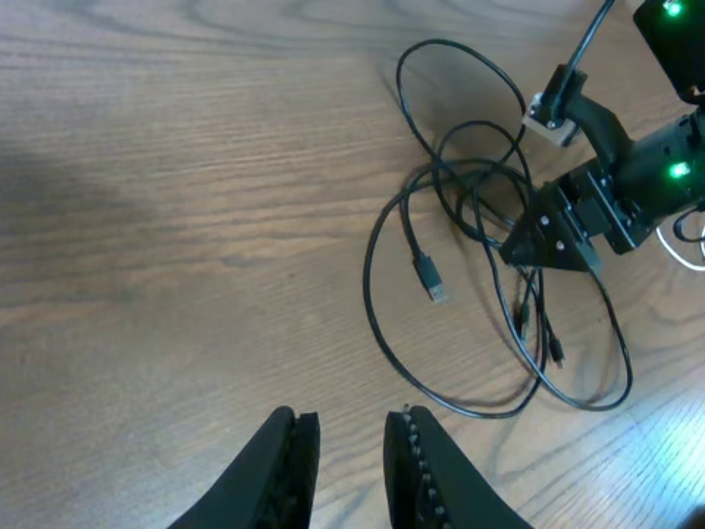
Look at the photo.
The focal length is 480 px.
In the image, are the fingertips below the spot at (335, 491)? No.
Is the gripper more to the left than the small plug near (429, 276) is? Yes.
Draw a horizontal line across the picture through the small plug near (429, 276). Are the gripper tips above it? No.
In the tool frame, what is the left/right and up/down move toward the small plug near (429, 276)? Right: 2.7 in, then down: 4.9 in.
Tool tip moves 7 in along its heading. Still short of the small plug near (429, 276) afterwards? Yes.
